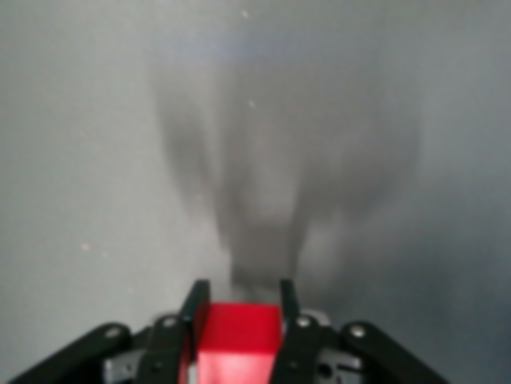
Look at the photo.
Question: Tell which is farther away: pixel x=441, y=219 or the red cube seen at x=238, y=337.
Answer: Pixel x=441, y=219, by depth.

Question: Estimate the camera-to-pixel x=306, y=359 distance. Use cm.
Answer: I'd estimate 8.8 cm.

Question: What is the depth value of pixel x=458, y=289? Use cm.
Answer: 19.5 cm or so.

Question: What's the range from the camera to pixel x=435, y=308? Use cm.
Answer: Approximately 20.0 cm.

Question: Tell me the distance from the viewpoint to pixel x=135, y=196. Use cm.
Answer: Approximately 18.4 cm.

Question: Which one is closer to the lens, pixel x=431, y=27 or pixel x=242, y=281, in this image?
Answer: Pixel x=431, y=27 is nearer.

